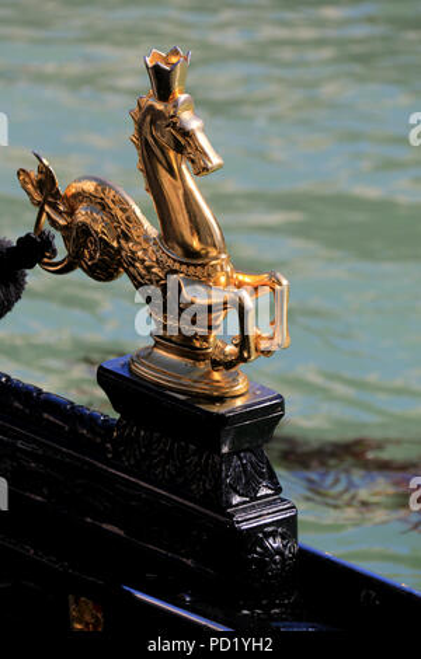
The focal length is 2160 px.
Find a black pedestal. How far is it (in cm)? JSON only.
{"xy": [208, 476], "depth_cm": 178.6}
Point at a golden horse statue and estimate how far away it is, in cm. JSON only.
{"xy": [167, 251], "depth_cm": 180.9}
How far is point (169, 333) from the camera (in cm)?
181.4
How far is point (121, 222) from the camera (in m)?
1.849
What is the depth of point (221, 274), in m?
1.790
